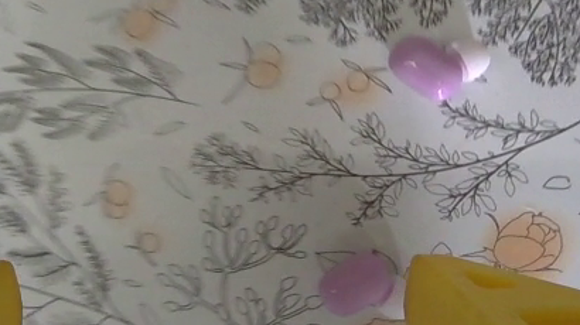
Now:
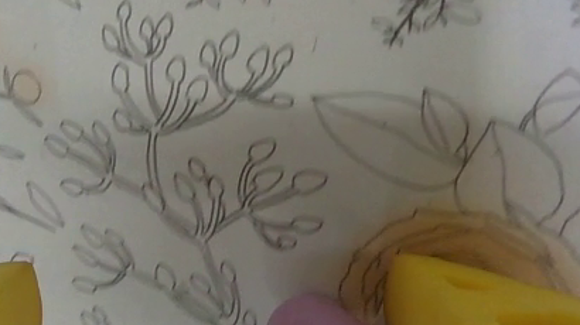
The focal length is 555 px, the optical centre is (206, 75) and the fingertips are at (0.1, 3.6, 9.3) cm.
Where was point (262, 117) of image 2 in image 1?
[289, 263]
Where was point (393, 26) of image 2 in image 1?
[356, 216]
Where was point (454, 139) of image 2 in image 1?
[391, 277]
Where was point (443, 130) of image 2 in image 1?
[384, 272]
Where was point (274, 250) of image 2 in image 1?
out of view
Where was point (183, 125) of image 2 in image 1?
[243, 267]
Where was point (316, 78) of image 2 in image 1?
[318, 242]
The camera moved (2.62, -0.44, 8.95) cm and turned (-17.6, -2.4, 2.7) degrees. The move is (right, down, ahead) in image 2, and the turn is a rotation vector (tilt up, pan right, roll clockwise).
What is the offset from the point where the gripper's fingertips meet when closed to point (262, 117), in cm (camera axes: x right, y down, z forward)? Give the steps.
Same point in image 1: (289, 263)
Lens distortion: small
With the camera's turn undone = (289, 263) rotated by (17.6, 2.4, -2.7) degrees = (313, 82)
Disparity in x = 313 − 262 = 51 px
Pixels from centre = 313 − 206 = 107 px
Depth = (focal length × move right − pixels from centre × move ahead) ÷ disparity = (555 × 2.62 − 107 × 8.95) ÷ 51 = (1454.1 − 957.65) ÷ 51 = 496.45 ÷ 51 = 9.7 cm
Right of the camera = (x − centre x) × depth ÷ focal length = (262 − 206) × 9.7 ÷ 555 = 1.0 cm
Down from the camera = (y − centre y) × depth ÷ focal length = (117 − 75) × 9.7 ÷ 555 = 0.7 cm
Offset = (right, down, depth) − fingertips = (1.0, 0.7, 9.7) − (0.1, 3.6, 9.3) = (0.9, -2.9, 0.4) cm
Between the fingers? no
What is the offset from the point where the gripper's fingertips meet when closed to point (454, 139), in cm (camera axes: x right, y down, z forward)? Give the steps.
Same point in image 1: (391, 277)
Lens distortion: small
With the camera's turn undone = (391, 277) rotated by (17.6, 2.4, -2.7) degrees = (411, 91)
Disparity in y = 91 − 139 = -48 px
Pixels from centre = 91 − 75 = 16 px
Depth = (focal length × move down − pixels from centre × move ahead) ÷ disparity = (555 × (-0.44) − 16 × 8.95) ÷ (-48) = (-244.2 − 143.2) ÷ (-48) = -387.4 ÷ (-48) = 8.1 cm
Right of the camera = (x − centre x) × depth ÷ focal length = (454 − 206) × 8.1 ÷ 555 = 3.6 cm
Down from the camera = (y − centre y) × depth ÷ focal length = (139 − 75) × 8.1 ÷ 555 = 0.9 cm
Offset = (right, down, depth) − fingertips = (3.6, 0.9, 8.1) − (0.1, 3.6, 9.3) = (3.5, -2.7, -1.2) cm
Between the fingers? no
